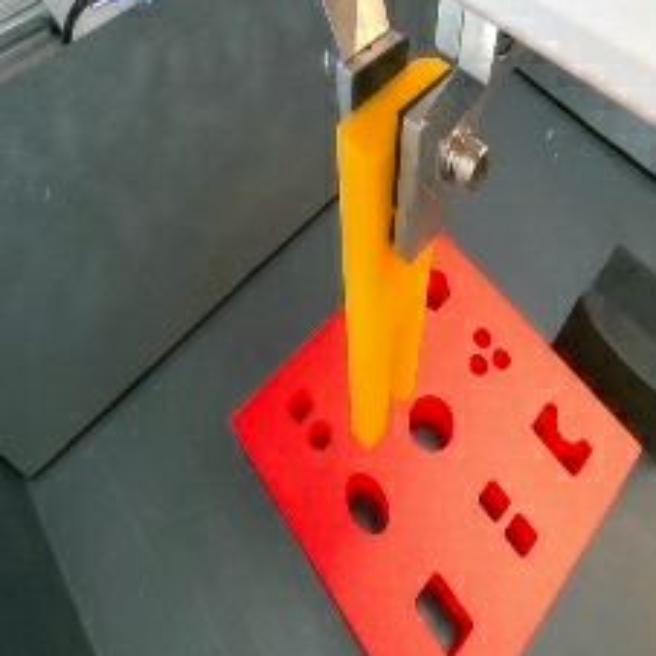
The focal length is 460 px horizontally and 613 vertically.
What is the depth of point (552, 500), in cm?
33.4
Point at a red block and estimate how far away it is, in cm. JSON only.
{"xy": [483, 494], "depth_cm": 35.2}
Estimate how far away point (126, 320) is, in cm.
40.9
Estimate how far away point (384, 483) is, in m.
0.339
